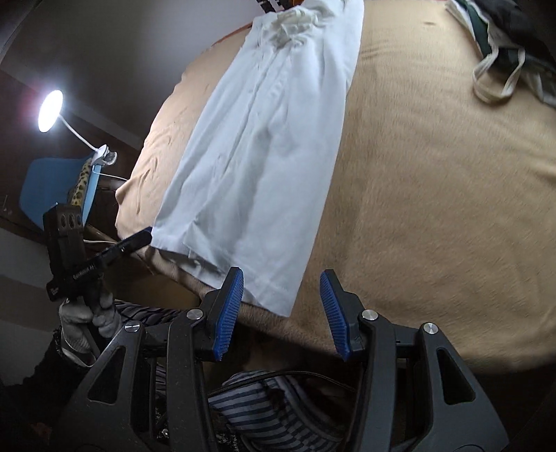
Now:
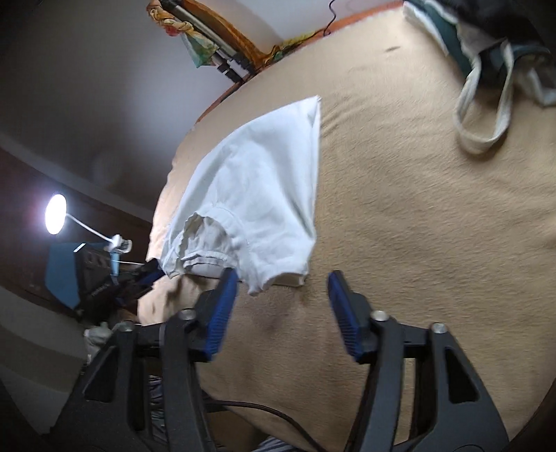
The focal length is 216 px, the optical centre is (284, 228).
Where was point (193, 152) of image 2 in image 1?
[209, 67]
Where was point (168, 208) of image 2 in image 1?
[168, 115]
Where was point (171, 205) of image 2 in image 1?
[172, 112]
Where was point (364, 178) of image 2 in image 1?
[398, 89]
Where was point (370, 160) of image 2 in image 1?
[404, 80]
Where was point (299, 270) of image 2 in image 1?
moved
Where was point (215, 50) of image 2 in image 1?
out of view
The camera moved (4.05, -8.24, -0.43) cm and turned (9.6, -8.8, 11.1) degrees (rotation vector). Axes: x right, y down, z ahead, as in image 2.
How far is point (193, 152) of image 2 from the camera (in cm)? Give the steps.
Same point in image 1: (209, 67)
Lens distortion: too large to triangulate
Estimated depth: about 42.2 cm
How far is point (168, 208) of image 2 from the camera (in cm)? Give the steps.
Same point in image 1: (168, 115)
Lens distortion: too large to triangulate
Estimated depth: about 44.3 cm
